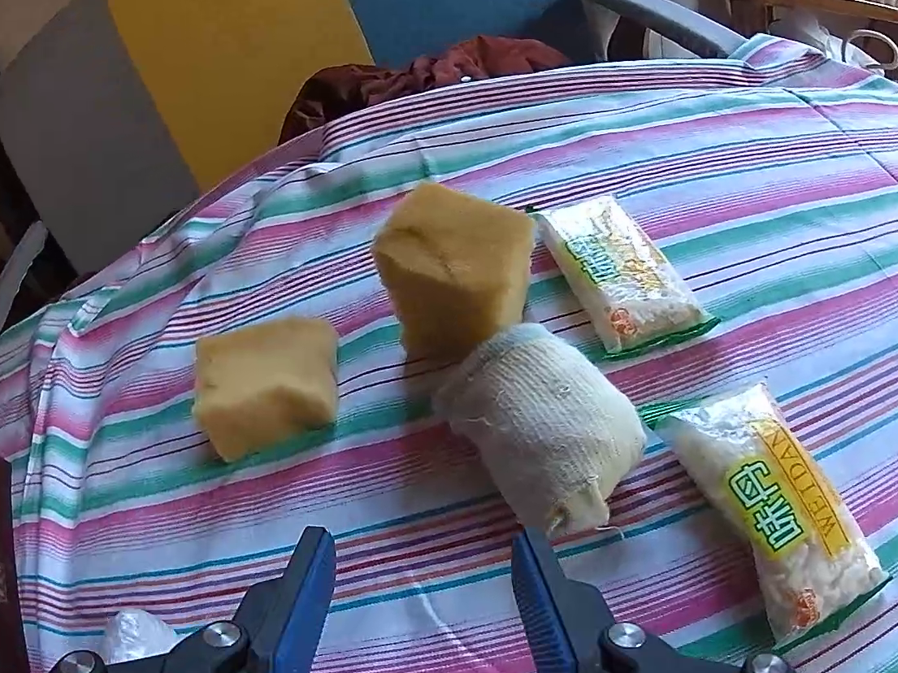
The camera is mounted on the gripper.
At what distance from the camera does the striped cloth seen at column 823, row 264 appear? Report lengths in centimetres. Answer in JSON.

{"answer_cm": 19.7}

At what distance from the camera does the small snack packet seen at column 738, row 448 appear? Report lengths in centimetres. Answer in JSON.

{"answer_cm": 15.0}

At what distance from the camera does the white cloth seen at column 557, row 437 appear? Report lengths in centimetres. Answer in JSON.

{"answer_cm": 15.6}

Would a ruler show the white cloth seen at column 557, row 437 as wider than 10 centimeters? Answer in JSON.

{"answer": false}

